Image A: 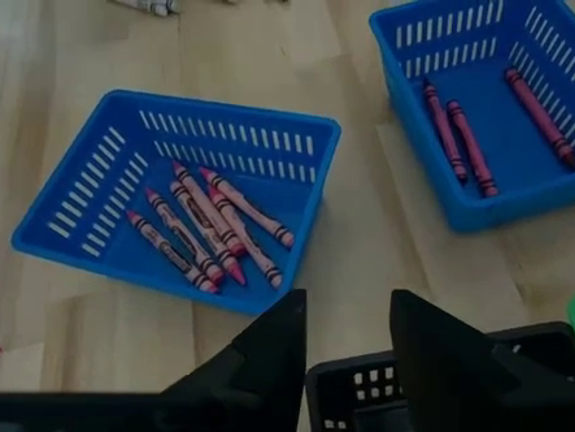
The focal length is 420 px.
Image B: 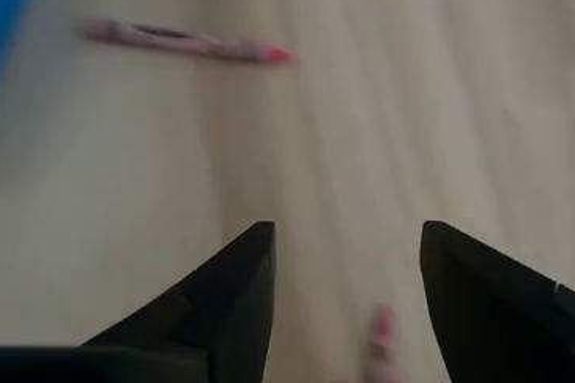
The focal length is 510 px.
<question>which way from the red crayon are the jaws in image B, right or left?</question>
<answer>right</answer>
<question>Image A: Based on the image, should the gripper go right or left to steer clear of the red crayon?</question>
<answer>left</answer>
